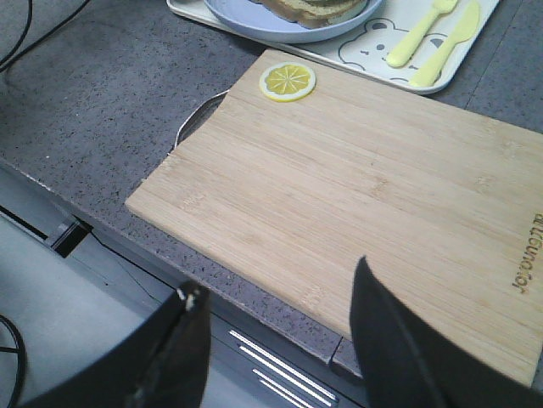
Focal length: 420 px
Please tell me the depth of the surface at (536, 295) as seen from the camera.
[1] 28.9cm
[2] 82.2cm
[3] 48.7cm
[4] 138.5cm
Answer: 1
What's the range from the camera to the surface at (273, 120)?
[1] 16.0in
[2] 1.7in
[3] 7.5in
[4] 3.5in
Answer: 1
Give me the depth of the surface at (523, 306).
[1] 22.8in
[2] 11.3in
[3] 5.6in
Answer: 2
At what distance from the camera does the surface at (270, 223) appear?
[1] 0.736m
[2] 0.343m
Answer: 2
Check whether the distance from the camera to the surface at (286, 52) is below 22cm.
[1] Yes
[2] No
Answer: 2
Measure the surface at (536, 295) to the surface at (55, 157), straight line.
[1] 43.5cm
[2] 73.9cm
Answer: 1
